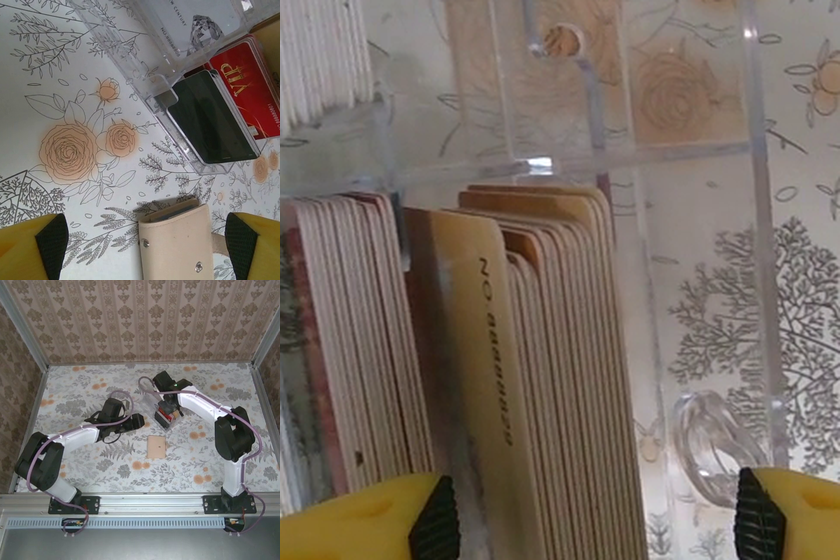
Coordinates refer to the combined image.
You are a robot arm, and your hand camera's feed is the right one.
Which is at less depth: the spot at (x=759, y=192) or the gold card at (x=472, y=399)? the gold card at (x=472, y=399)
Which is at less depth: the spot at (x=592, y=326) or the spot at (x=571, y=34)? the spot at (x=592, y=326)
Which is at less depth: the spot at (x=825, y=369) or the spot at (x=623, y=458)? the spot at (x=623, y=458)
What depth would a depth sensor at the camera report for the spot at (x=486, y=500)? approx. 10.7 cm
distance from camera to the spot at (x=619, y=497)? approx. 10.0 cm
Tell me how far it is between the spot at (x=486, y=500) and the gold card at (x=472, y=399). approx. 1.7 cm
